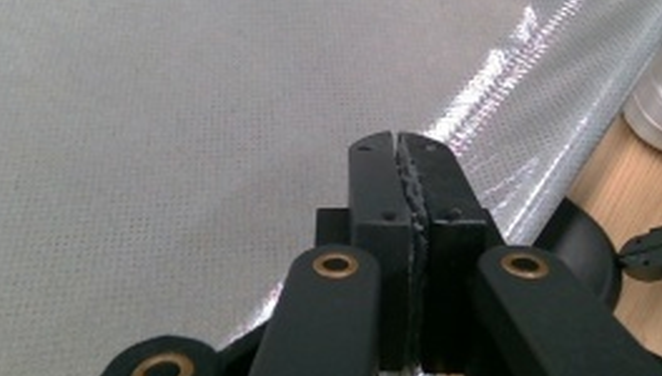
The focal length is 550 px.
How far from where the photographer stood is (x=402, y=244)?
0.269 ft

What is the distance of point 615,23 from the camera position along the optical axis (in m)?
0.138

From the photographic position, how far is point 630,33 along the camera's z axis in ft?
0.440

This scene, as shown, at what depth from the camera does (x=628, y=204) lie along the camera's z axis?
1.117 feet

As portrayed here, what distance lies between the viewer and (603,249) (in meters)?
0.286

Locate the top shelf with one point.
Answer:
(61,99)

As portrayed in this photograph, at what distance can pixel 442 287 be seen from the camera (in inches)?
3.29

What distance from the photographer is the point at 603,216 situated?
335 millimetres
